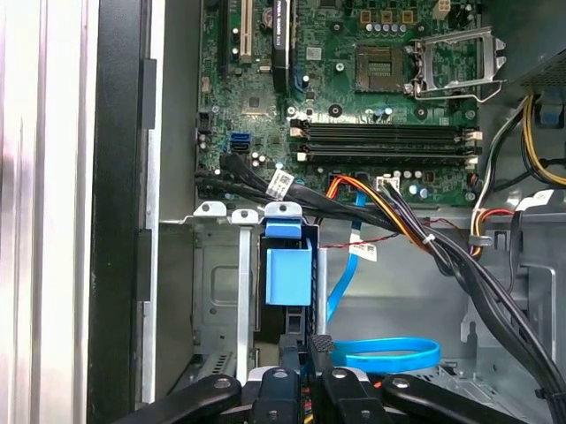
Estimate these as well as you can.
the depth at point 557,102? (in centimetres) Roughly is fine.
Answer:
30 centimetres
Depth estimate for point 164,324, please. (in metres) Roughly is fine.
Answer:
0.22 metres
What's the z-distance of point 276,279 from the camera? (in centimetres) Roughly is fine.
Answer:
16 centimetres
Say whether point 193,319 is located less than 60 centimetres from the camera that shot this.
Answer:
Yes
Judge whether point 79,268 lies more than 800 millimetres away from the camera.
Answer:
No
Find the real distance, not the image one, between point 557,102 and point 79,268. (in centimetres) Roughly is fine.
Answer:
46 centimetres
